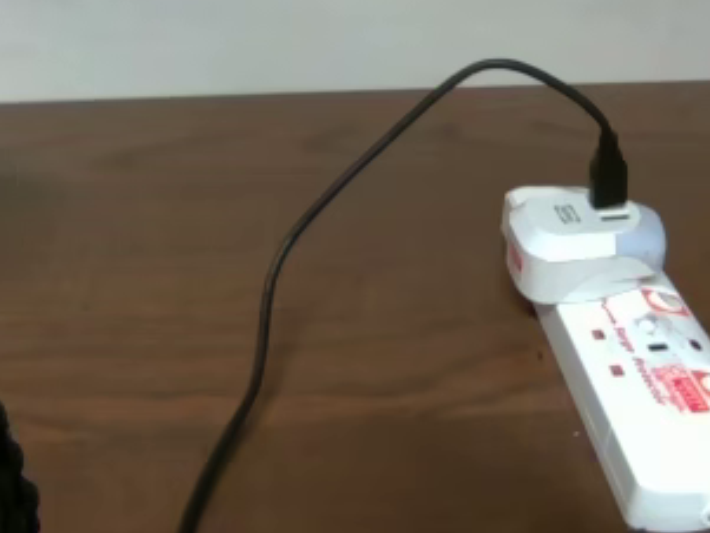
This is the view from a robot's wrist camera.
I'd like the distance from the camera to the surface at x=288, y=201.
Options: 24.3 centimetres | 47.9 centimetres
47.9 centimetres
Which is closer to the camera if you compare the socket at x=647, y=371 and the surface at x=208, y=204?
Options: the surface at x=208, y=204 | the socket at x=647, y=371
the socket at x=647, y=371
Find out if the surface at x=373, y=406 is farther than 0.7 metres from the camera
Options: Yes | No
No
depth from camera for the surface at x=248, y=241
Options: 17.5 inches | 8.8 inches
17.5 inches
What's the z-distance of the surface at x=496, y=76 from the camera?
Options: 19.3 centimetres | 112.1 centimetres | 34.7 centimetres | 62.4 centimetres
62.4 centimetres
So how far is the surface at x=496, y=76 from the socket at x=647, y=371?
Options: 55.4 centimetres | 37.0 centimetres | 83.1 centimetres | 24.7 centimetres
37.0 centimetres
